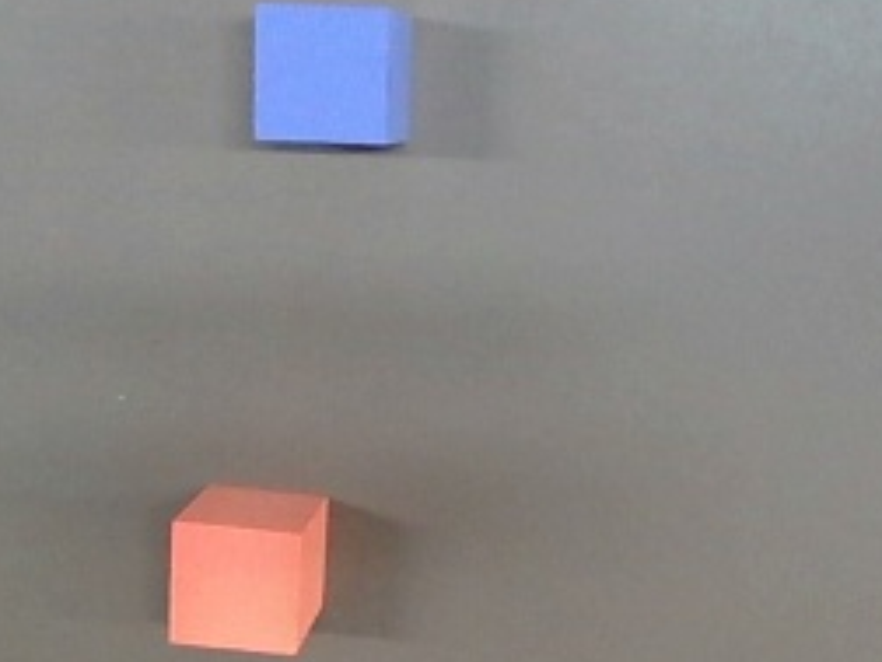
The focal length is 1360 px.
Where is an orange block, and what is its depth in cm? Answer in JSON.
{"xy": [246, 583], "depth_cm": 63.5}
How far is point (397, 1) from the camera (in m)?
0.65
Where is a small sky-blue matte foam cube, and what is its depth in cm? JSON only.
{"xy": [334, 64], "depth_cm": 59.4}
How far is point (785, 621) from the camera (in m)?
0.68
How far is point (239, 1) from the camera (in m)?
0.65
